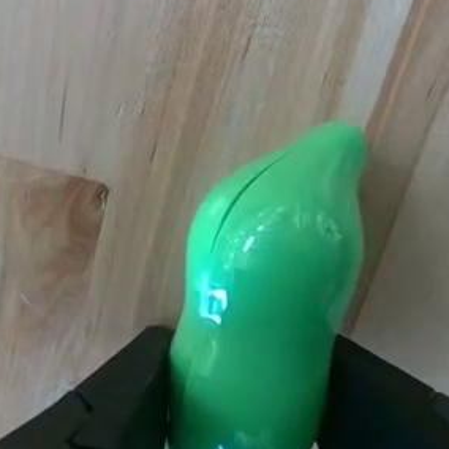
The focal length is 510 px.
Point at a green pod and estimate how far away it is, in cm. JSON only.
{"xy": [275, 252], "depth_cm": 7.6}
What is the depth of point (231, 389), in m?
0.082
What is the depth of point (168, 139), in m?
0.096
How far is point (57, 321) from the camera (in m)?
0.107
